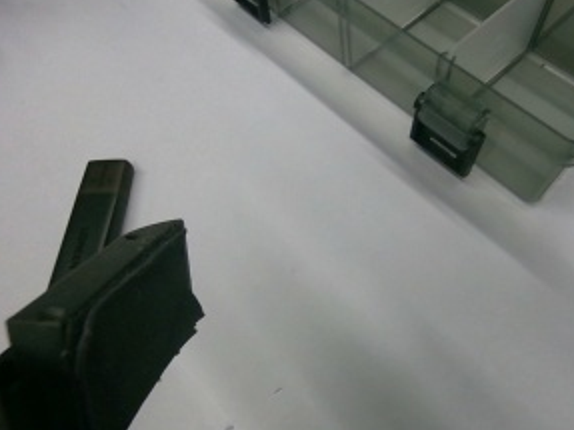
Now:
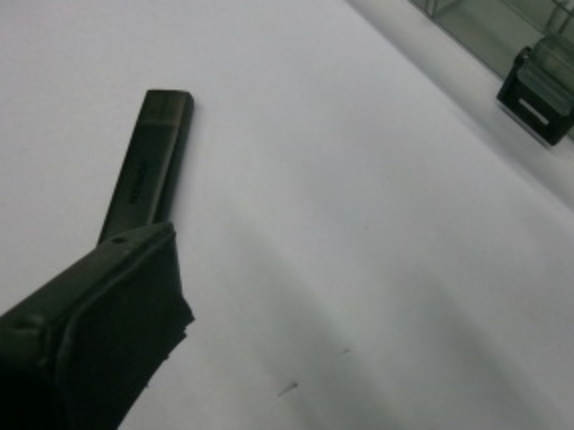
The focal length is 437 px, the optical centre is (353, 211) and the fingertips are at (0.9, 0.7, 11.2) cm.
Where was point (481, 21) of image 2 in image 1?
[395, 67]
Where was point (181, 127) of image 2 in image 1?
[119, 193]
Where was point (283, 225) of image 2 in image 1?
[217, 274]
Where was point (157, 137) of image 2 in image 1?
[96, 204]
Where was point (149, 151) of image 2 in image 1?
[89, 218]
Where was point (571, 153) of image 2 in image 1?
[483, 181]
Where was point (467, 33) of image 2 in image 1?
[383, 79]
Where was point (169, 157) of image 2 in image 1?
[108, 223]
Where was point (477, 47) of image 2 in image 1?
[391, 91]
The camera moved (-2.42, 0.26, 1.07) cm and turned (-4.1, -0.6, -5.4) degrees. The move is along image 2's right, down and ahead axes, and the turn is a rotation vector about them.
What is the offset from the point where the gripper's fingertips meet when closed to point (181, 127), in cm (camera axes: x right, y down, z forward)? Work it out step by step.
Same point in image 1: (119, 193)
Lens distortion: small
Corrected for the turn = (119, 193) rotated by (4.1, 0.6, 5.4) degrees = (127, 140)
Parallax in x = 127 - 181 = -54 px
Pixels from centre = 127 - 353 = -226 px
Depth = (focal length * move right - pixels from centre * move ahead) / parallax = (437 * (-2.42) - (-226) * 1.07) / (-54) = (-1057.54 - (-241.82)) / (-54) = -815.72 / (-54) = 15.1 cm
Right of the camera = (x - centre x) * depth / focal length = (181 - 353) * 15.1 / 437 = -5.9 cm
Down from the camera = (y - centre y) * depth / focal length = (127 - 211) * 15.1 / 437 = -2.9 cm
From the fingertips = (right, down, depth) - fingertips = (-5.9, -2.9, 15.1) - (0.9, 0.7, 11.2) = (-6.8, -3.6, 3.9) cm
Between the fingers? no
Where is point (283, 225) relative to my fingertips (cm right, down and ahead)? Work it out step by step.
Same point in image 1: (217, 274)
Lens distortion: small
Corrected for the turn = (217, 274) rotated by (4.1, 0.6, 5.4) degrees = (219, 230)
Parallax in x = 219 - 283 = -64 px
Pixels from centre = 219 - 353 = -134 px
Depth = (focal length * move right - pixels from centre * move ahead) / parallax = (437 * (-2.42) - (-134) * 1.07) / (-64) = (-1057.54 - (-143.38)) / (-64) = -914.16 / (-64) = 14.3 cm
Right of the camera = (x - centre x) * depth / focal length = (283 - 353) * 14.3 / 437 = -2.3 cm
Down from the camera = (y - centre y) * depth / focal length = (225 - 211) * 14.3 / 437 = 0.5 cm
From the fingertips = (right, down, depth) - fingertips = (-2.3, 0.5, 14.3) - (0.9, 0.7, 11.2) = (-3.2, -0.2, 3.1) cm
Between the fingers? no
